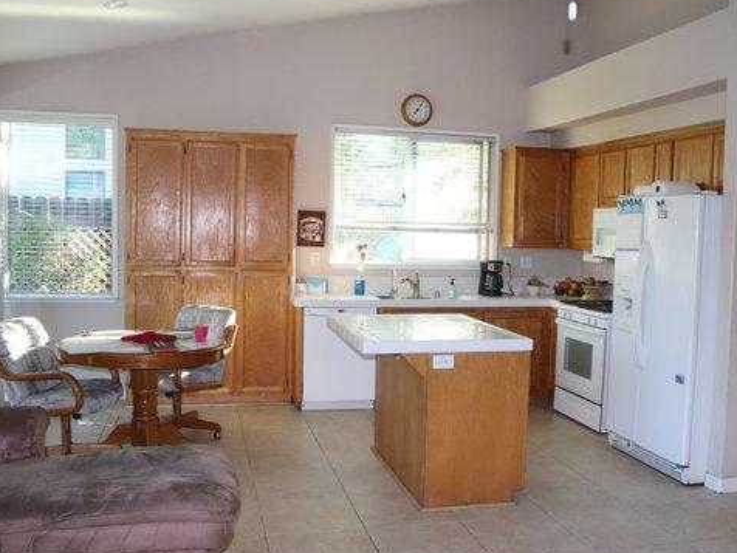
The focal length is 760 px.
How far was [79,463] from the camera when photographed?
3110 mm

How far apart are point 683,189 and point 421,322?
184 centimetres

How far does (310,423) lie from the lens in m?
5.71

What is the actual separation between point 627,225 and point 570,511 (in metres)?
1.98

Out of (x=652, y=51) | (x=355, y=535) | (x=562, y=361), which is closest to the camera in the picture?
(x=355, y=535)

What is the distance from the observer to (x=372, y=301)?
20.2 ft

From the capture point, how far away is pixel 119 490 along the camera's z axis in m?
2.80

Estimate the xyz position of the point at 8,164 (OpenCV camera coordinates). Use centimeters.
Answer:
(-289, -89, 617)

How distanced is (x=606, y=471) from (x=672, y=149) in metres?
2.34

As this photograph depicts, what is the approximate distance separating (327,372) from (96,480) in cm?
326

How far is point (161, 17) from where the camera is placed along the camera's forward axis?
17.9 feet

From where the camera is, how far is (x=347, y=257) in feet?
22.2

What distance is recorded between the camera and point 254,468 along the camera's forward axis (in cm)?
463

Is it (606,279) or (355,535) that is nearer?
(355,535)

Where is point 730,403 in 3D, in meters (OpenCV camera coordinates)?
(2.09, 0.73, 4.32)

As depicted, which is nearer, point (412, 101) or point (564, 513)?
point (564, 513)

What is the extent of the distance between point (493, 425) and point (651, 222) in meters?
1.77

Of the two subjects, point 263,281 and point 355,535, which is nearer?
point 355,535

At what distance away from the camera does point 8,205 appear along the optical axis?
20.4 feet

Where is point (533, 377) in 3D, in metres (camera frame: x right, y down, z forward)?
(1.42, 0.87, 6.48)

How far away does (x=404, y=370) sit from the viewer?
4.26m

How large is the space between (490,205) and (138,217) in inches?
122

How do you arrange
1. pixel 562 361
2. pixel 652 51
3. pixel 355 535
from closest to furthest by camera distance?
pixel 355 535 → pixel 652 51 → pixel 562 361
